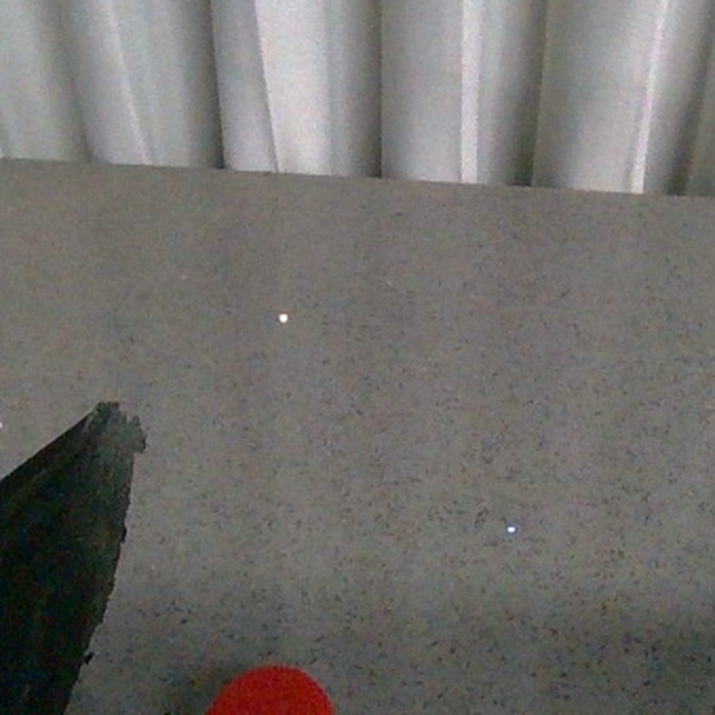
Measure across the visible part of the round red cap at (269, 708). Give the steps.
Real size ~ 3.6 cm
Edge pixels: (209, 708), (334, 708)
Size in pixels = 334 - 209 = 125 px
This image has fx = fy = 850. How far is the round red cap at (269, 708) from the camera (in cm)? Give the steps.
Distance = focal length * real size / size in pixels = 850 * 3.6 / 125 = 24.5 cm
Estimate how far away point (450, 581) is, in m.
0.364
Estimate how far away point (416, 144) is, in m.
0.676
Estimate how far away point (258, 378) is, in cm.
48.0
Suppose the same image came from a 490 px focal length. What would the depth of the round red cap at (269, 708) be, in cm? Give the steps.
Distance = focal length * real size / size in pixels = 490 * 3.6 / 125 = 14.1 cm
